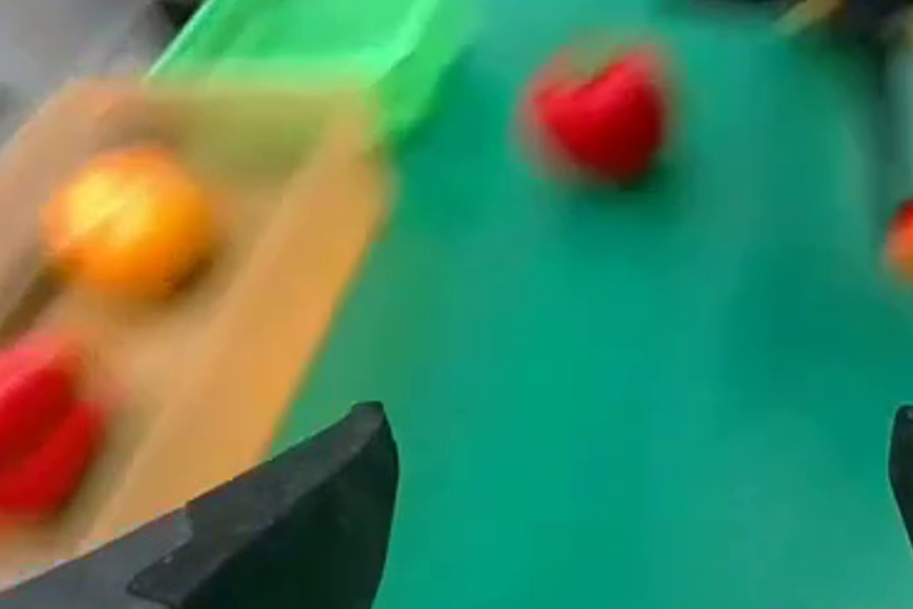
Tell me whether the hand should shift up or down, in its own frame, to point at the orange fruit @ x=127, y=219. down
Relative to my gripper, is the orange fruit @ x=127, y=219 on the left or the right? left
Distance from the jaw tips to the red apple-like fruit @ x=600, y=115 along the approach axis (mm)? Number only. 257
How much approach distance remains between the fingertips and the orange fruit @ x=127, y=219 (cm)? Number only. 26
